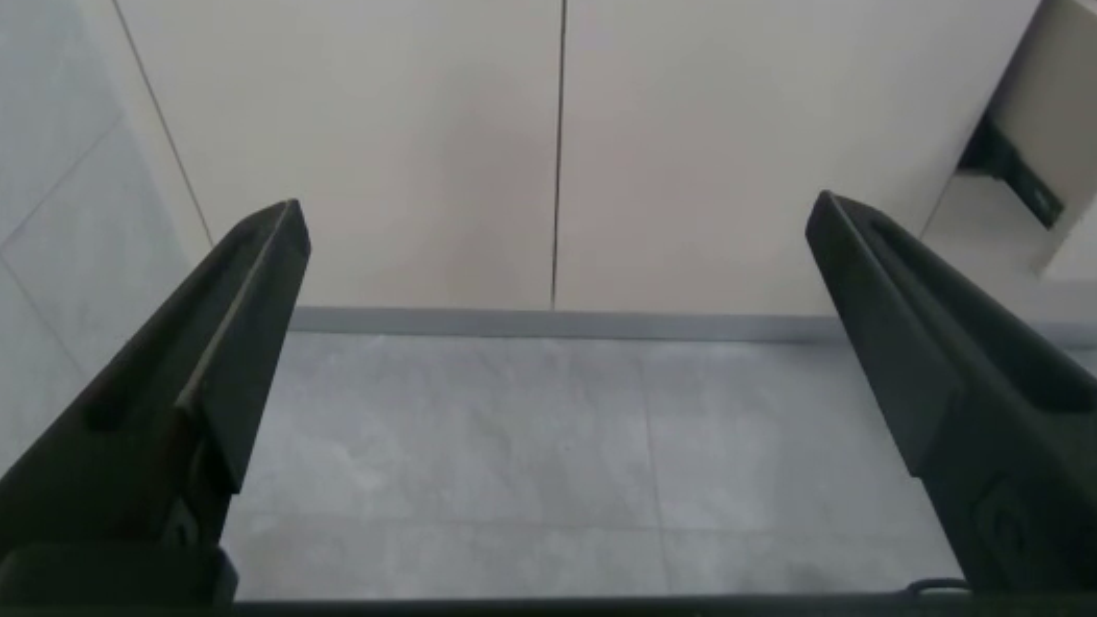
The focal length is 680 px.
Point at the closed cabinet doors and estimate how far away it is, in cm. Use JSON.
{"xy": [472, 76], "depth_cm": 63.5}
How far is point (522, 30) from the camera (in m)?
0.602
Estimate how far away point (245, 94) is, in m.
0.655
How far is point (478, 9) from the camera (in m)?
0.590
